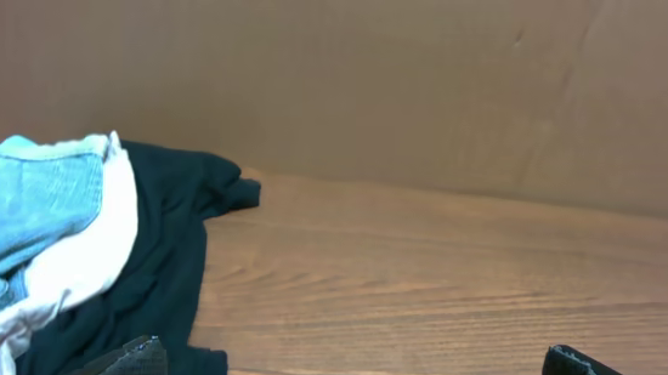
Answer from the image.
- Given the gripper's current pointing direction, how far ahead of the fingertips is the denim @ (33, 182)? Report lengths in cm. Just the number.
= 29.9
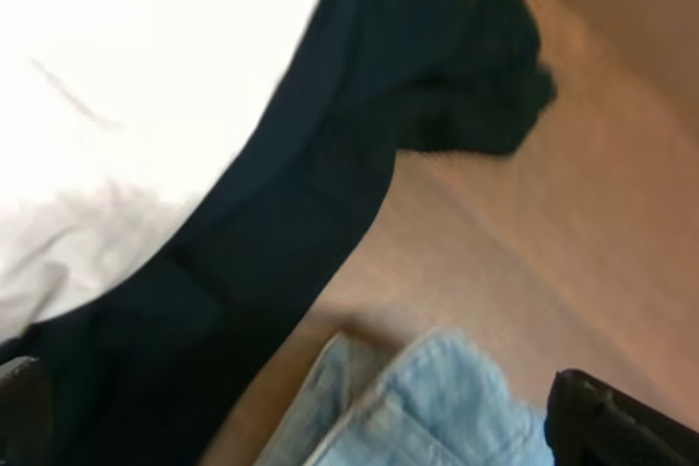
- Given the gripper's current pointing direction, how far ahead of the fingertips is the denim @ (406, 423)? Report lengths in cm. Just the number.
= 11.5
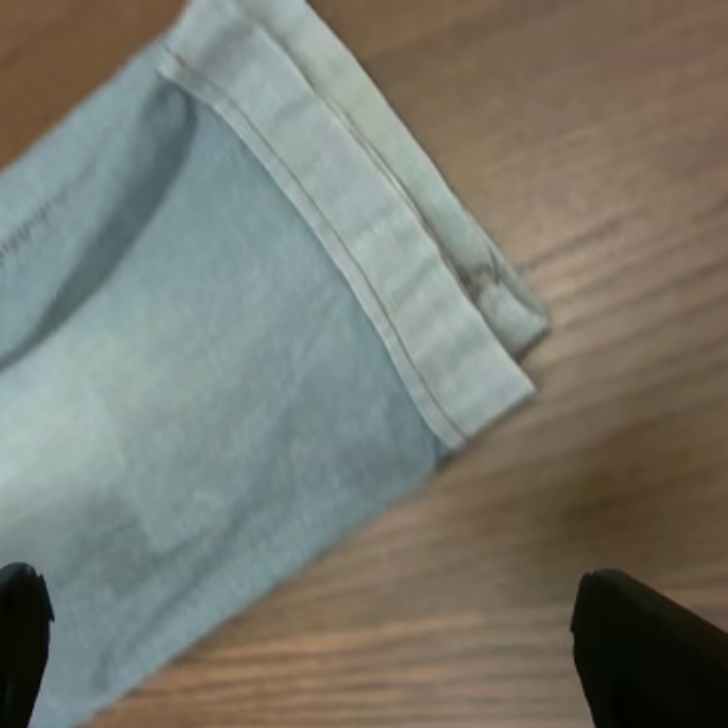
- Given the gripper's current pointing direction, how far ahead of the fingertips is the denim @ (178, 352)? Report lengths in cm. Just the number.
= 18.7
